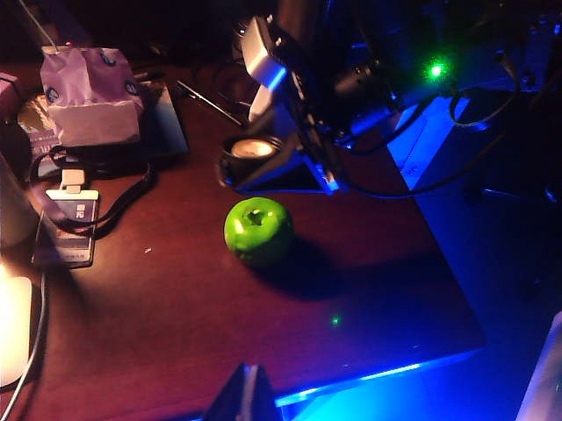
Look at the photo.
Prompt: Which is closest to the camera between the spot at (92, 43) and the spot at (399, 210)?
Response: The spot at (399, 210).

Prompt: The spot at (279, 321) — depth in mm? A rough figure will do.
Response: 457 millimetres.

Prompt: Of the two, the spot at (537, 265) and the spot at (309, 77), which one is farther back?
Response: The spot at (537, 265).

